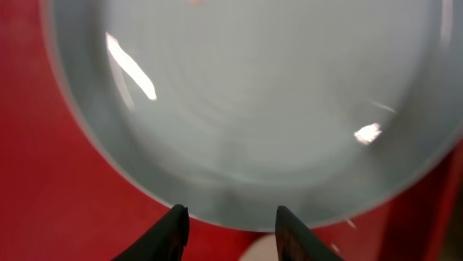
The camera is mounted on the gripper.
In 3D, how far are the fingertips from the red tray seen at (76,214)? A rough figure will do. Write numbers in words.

ten centimetres

